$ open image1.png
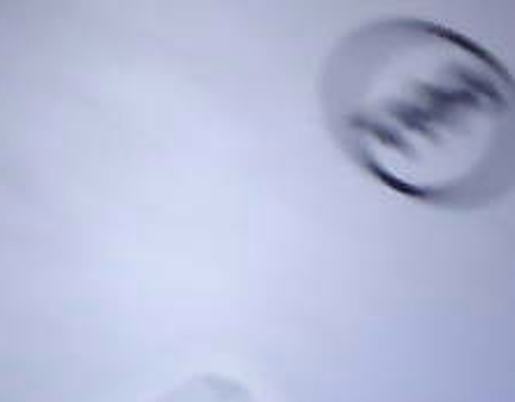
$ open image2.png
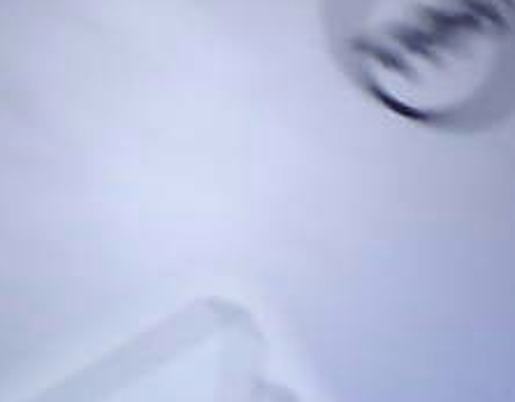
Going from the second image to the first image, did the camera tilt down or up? up
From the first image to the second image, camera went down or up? down
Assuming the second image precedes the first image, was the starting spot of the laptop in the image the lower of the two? no
